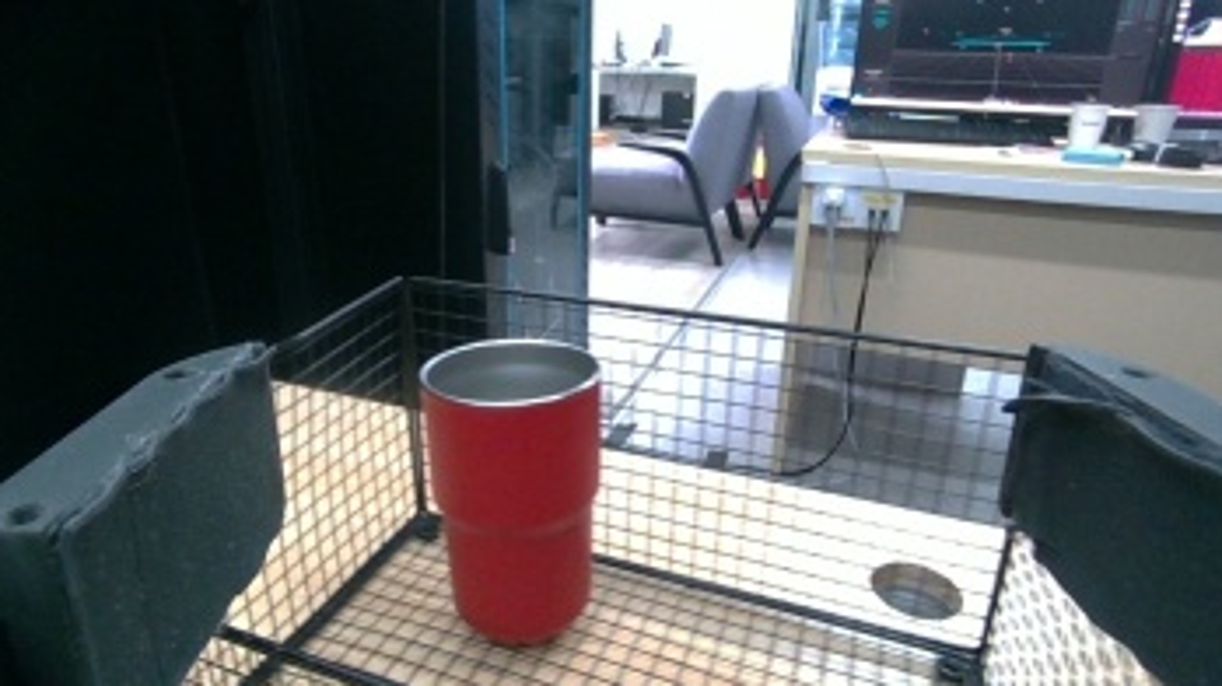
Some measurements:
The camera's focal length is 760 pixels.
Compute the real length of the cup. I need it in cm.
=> 14.9 centimetres
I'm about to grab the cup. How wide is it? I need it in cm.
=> 7.6 centimetres
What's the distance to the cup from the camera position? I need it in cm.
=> 33.0 centimetres
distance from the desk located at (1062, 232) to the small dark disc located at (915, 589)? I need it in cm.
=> 125.3 centimetres
